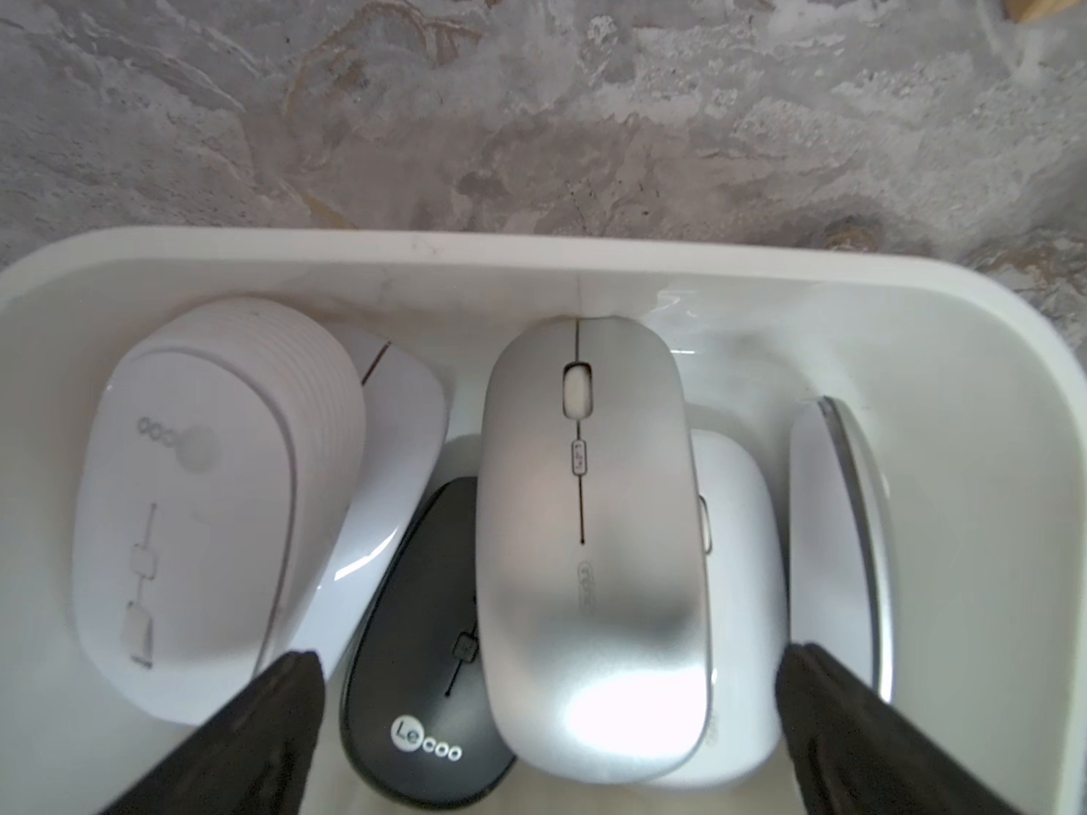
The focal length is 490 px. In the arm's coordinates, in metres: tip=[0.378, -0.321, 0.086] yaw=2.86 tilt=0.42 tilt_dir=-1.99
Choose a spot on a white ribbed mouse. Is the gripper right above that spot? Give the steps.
White ribbed mouse: pixel (202, 514)
Spot straight below the gripper: (548, 635)
Error right in the image: about -0.072 m
Error up in the image: about 0.025 m
Image right, in the arm's axes = (cos(yaw), sin(yaw)) = (cos(2.86), sin(2.86)) = (-0.961, 0.278)
Image up, in the arm's axes = (-sin(yaw), cos(yaw)) = (-0.278, -0.961)
Move = error right * image right + error up * image up = -0.072 * (-0.961, 0.278) + 0.025 * (-0.278, -0.961) = (0.062, -0.044) m
New position = tip + move = (0.378, -0.321) + (0.062, -0.044) = (0.440, -0.365) m
Length of the move = sqrt(0.062^2 + (-0.044)^2) = 0.076 m
Lined up (within 0.02 m)? 0.076 >= 0.02, so no
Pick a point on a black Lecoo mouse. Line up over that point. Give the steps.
Black Lecoo mouse: pixel (423, 696)
Spot straight below the gripper: (548, 635)
Error right in the image: about -0.033 m
Error up in the image: about -0.031 m
Image right, in the arm's axes = (cos(yaw), sin(yaw)) = (cos(2.86), sin(2.86)) = (-0.961, 0.278)
Image up, in the arm's axes = (-sin(yaw), cos(yaw)) = (-0.278, -0.961)
Move = error right * image right + error up * image up = -0.033 * (-0.961, 0.278) + (-0.031) * (-0.278, -0.961) = (0.040, 0.021) m
New position = tip + move = (0.378, -0.321) + (0.040, 0.021) = (0.418, -0.300) m
Length of the move = sqrt(0.040^2 + 0.021^2) = 0.045 m
Lined up already (within 0.02 m)? 0.045 >= 0.02, so no
